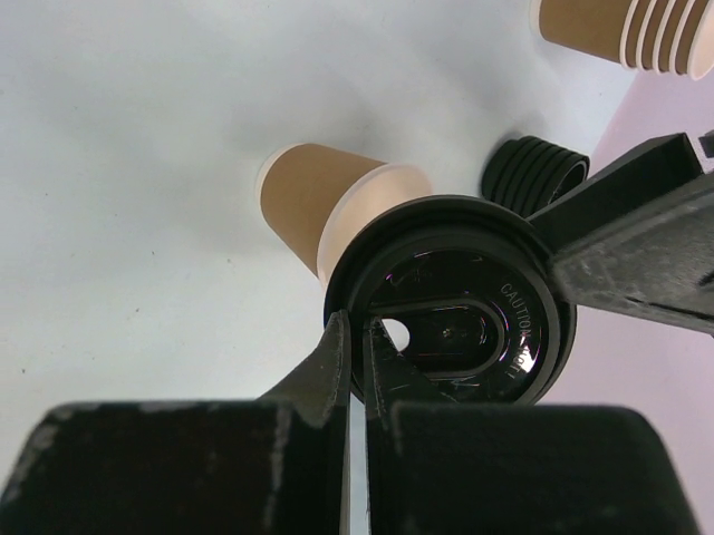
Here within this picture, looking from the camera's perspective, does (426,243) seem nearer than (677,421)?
Yes

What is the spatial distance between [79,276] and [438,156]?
0.293 m

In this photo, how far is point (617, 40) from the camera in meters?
0.334

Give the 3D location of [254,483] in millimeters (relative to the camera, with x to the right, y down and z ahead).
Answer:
(-8, 15, 31)

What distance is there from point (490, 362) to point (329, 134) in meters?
0.211

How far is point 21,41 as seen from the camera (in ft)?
0.586

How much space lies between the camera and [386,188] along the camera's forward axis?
22.2 centimetres

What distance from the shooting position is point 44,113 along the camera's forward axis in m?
0.194

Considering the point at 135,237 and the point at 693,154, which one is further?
the point at 135,237

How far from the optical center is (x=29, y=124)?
192 millimetres

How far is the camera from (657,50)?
1.047ft

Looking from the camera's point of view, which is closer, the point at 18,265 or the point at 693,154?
the point at 693,154

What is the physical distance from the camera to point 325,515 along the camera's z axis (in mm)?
60

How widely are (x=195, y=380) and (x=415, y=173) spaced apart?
22.8cm

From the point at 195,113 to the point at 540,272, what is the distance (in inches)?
7.75

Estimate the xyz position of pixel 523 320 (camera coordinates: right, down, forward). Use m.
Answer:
(0.054, 0.017, 0.145)

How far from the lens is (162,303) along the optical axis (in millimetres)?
280
